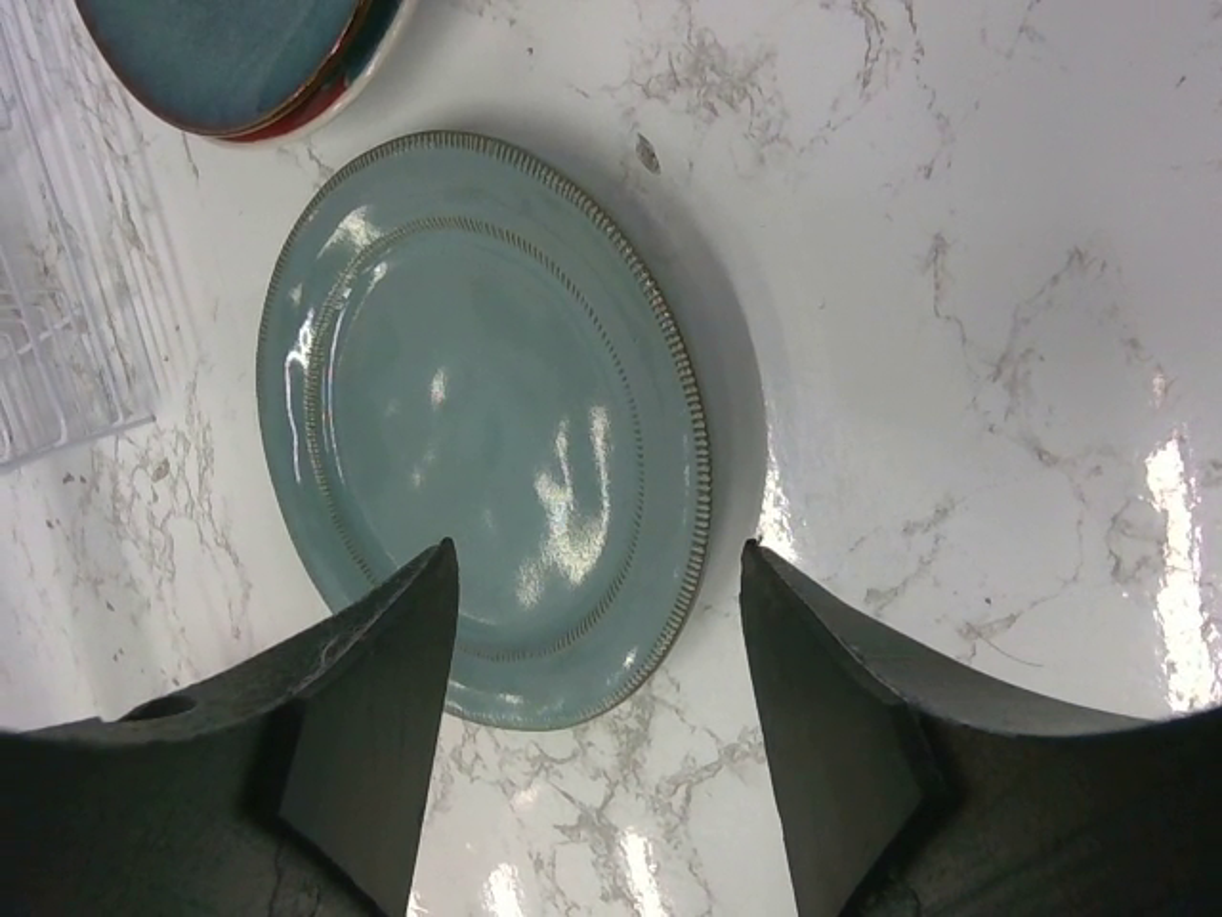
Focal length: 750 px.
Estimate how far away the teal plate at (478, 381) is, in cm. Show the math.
True size ≈ 21.2 cm
Opposite edges: (389, 144), (580, 719)
Size in pixels = √((580 - 389)² + (719 - 144)²) = 606 px
Distance from the camera = focal length × true size / size in pixels = 750 × 21.2 / 606 = 26.2 cm
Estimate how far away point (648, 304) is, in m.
0.22
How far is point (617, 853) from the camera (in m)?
0.30
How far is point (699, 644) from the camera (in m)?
0.26
